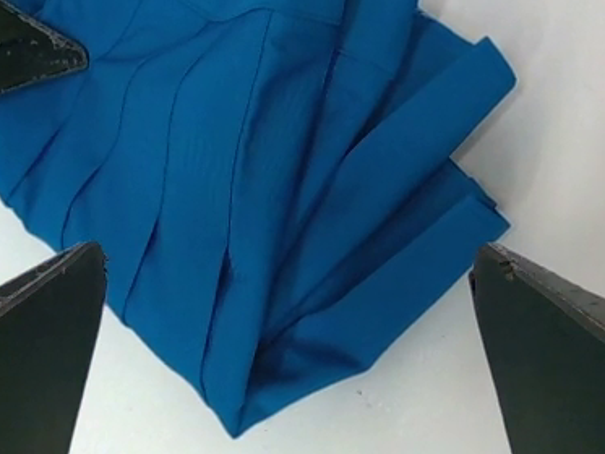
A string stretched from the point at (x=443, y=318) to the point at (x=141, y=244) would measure 15 centimeters.
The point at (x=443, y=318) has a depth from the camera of 30 centimeters.
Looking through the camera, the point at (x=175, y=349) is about 30 centimeters away.
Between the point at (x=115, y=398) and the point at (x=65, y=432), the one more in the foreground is the point at (x=65, y=432).
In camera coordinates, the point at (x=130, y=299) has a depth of 31 centimeters.
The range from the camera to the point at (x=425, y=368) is 30 centimeters.
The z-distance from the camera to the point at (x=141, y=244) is 31 centimeters.
